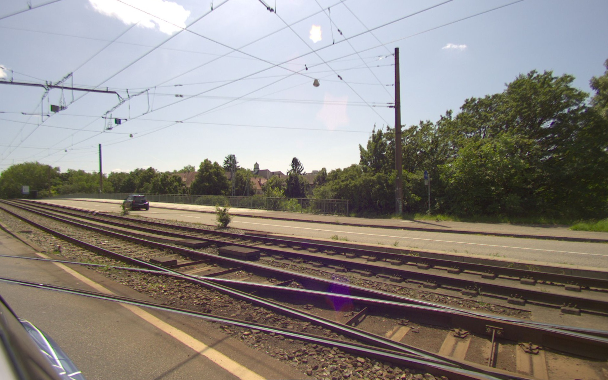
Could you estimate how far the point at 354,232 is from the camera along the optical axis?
1400cm

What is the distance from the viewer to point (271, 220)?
20.5 meters

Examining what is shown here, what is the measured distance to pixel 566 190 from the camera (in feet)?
76.1

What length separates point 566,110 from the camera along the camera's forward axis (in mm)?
22209

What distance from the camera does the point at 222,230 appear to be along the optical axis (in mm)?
14121

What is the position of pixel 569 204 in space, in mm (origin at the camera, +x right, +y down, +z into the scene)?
(18120, 1007, 21176)

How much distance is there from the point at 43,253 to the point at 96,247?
1584 mm

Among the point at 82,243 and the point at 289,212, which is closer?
the point at 82,243

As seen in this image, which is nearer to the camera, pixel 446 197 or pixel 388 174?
pixel 446 197

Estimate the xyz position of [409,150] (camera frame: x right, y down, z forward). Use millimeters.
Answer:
(8650, -2885, 24681)

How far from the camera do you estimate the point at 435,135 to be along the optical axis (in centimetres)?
2353

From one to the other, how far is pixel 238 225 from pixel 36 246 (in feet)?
29.3

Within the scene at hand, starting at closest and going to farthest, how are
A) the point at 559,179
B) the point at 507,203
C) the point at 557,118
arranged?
the point at 507,203, the point at 559,179, the point at 557,118

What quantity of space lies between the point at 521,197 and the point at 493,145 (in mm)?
3673

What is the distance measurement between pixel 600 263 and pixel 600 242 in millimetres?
4342

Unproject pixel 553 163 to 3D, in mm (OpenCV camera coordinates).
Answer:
(16239, -1551, 20199)

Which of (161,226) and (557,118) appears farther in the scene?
(557,118)

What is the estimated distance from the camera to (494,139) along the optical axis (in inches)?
832

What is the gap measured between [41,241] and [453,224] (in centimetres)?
1779

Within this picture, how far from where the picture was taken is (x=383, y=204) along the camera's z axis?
76.1 ft

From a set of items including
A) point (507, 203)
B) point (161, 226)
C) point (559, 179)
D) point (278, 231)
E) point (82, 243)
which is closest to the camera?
point (82, 243)

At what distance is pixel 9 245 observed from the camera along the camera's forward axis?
9616 millimetres

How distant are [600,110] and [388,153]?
13.5 m
